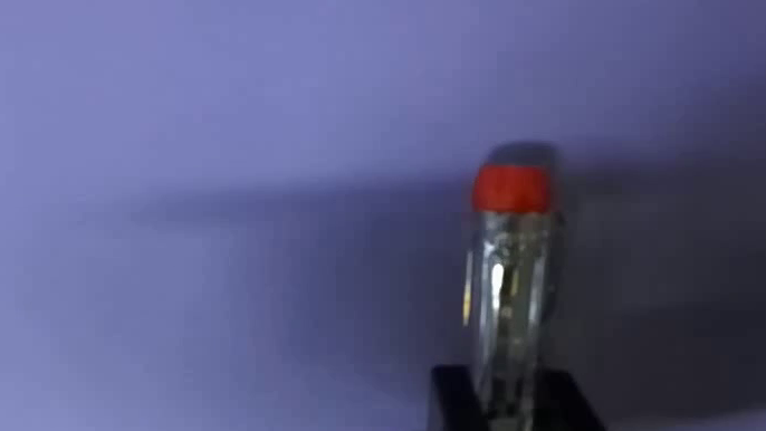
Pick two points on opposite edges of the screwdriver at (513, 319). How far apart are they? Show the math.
True size ~ 1.7 cm
Edges: (463, 316), (544, 322)
Apparent size = sqrt((544 - 463)**2 + (322 - 316)**2) = 81 px
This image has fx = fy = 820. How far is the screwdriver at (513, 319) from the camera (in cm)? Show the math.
Distance = focal length * true size / apparent size = 820 * 1.7 / 81 = 17.2 cm
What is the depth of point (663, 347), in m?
0.176
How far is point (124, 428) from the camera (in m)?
0.188
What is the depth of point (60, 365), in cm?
18.5
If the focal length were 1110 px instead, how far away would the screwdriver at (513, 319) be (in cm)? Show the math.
Distance = focal length * true size / apparent size = 1110 * 1.7 / 81 = 23.3 cm
